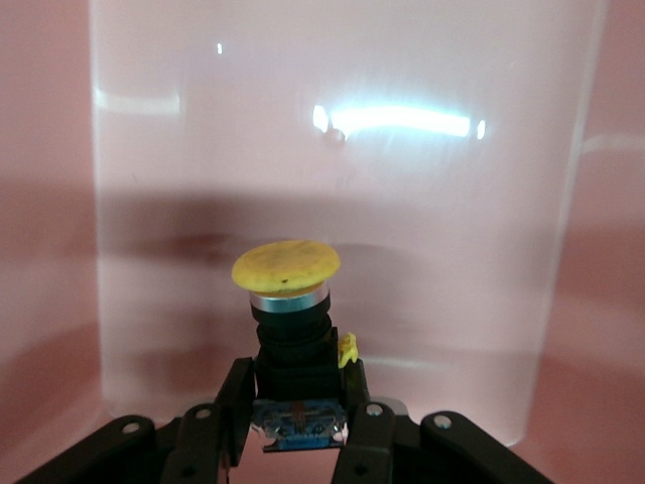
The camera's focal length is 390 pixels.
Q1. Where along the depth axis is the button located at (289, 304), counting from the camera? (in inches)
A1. 5.5 inches

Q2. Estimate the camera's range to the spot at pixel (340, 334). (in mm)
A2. 192 millimeters

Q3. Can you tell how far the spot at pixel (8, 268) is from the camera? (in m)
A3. 0.143 meters

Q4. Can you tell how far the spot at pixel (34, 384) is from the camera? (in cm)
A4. 16.1 centimeters

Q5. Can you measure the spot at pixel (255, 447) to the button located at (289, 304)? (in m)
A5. 0.091 meters

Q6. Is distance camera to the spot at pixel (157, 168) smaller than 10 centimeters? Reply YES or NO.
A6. NO

